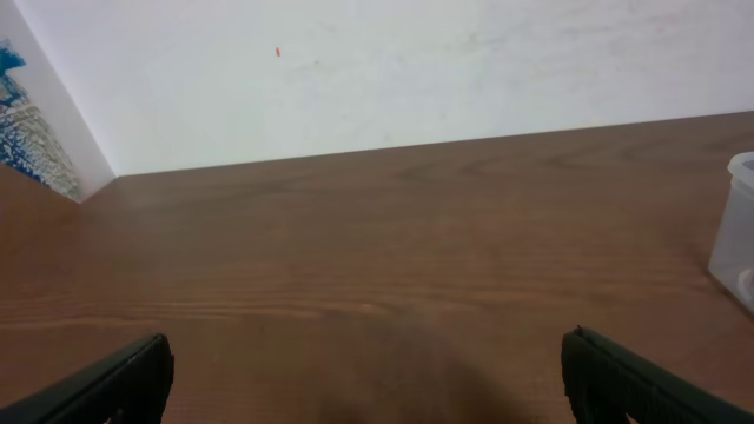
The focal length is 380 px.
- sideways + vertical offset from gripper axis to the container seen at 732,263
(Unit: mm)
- Move the gripper 263 millimeters to the right and 86 millimeters down.
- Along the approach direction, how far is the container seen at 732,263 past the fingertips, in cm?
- Estimated 16.6 centimeters.
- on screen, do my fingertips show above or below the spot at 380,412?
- The fingertips appear above the spot at 380,412 in the image.
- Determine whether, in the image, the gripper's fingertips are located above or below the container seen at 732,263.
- In the image, the gripper's fingertips are below the container seen at 732,263.
